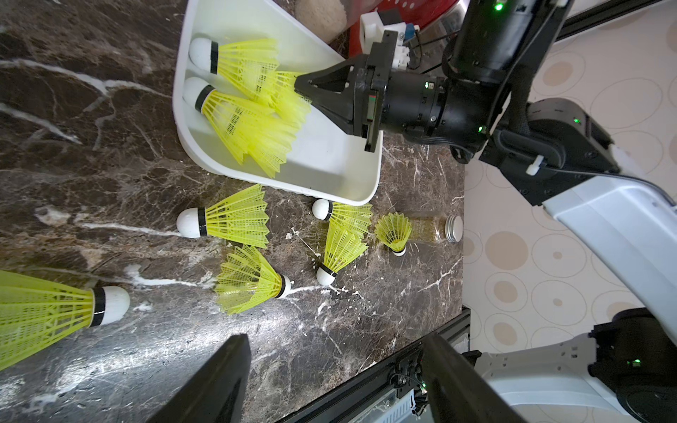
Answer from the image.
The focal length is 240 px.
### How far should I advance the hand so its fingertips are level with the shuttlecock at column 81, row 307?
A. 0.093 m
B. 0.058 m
B

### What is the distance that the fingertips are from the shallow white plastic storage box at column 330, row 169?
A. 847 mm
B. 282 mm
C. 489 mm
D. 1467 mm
B

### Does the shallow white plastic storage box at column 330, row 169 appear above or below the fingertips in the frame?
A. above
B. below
A

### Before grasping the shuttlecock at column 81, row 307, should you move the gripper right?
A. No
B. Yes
A

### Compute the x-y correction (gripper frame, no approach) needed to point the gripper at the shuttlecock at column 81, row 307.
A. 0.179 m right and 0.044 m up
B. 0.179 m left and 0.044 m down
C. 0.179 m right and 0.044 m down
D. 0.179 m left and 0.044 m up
B

